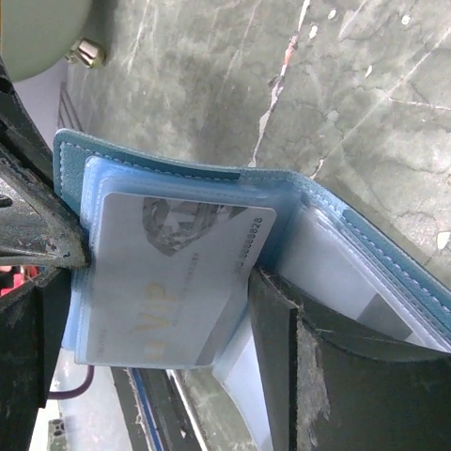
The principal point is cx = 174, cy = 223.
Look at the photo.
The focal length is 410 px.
<question>In the camera frame (x right, y down, z forward), what are the coordinates of the pale printed credit card if the origin is placed at the point where the gripper's fingertips meet? Use inches.</question>
<answer>(0.3, -0.4, -0.7)</answer>
